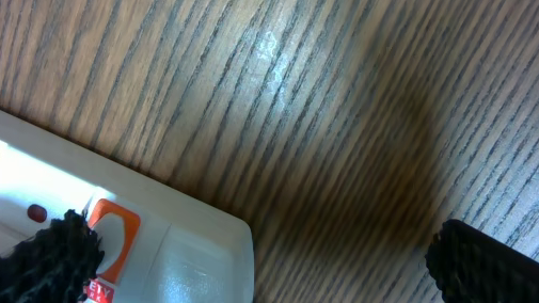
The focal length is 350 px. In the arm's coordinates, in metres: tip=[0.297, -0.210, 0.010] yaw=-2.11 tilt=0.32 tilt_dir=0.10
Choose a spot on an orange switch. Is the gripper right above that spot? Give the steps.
Orange switch: at (116, 228)
Going straight down, the gripper lands at: (283, 206)
Error right in the image ≈ -0.047 m
Error up in the image ≈ -0.003 m
Image right, in the arm's axes = (cos(yaw), sin(yaw)) = (cos(-2.11), sin(-2.11)) = (-0.513, -0.858)
Image up, in the arm's axes = (-sin(yaw), cos(yaw)) = (0.858, -0.513)
Move = error right * image right + error up * image up = -0.047 * (-0.513, -0.858) + (-0.003) * (0.858, -0.513) = (0.022, 0.042) m
New position = tip + move = (0.297, -0.210) + (0.022, 0.042) = (0.319, -0.168) m
Length of the move = sqrt(0.022^2 + 0.042^2) = 0.047 m
Lined up (within 0.02 m)? 0.047 >= 0.02, so no
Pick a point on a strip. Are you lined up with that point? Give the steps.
Strip: at (190, 250)
Going straight down, the gripper lands at: (283, 206)
Error right in the image ≈ -0.024 m
Error up in the image ≈ -0.007 m
Image right, in the arm's axes = (cos(yaw), sin(yaw)) = (cos(-2.11), sin(-2.11)) = (-0.513, -0.858)
Image up, in the arm's axes = (-sin(yaw), cos(yaw)) = (0.858, -0.513)
Move = error right * image right + error up * image up = -0.024 * (-0.513, -0.858) + (-0.007) * (0.858, -0.513) = (0.006, 0.024) m
New position = tip + move = (0.297, -0.210) + (0.006, 0.024) = (0.303, -0.186) m
Length of the move = sqrt(0.006^2 + 0.024^2) = 0.025 m
Lined up (within 0.02 m)? 0.025 >= 0.02, so no
